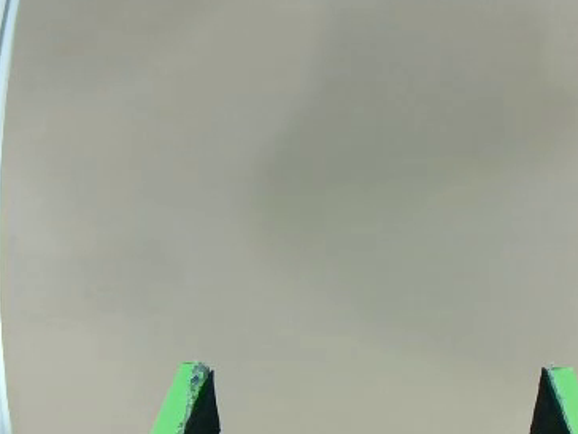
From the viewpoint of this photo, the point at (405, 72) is 35.0 centimetres away.
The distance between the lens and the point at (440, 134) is 33.6 centimetres.
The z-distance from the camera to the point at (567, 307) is 29.9 centimetres.
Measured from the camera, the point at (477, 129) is 33.6 centimetres away.
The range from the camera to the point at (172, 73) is 35.6 centimetres.
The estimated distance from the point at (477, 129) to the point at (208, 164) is 16.3 centimetres.
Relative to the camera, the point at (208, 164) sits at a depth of 33.5 centimetres.
